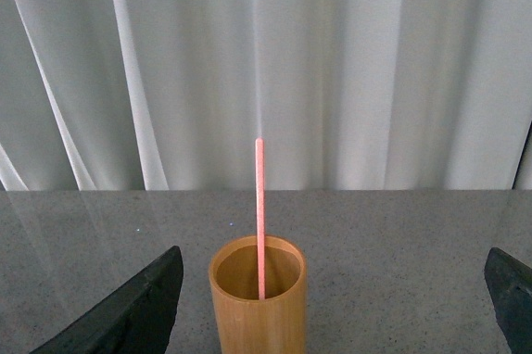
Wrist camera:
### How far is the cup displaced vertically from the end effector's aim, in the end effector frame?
Down: 18.7 cm

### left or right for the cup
Left

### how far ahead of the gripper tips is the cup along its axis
11.5 cm

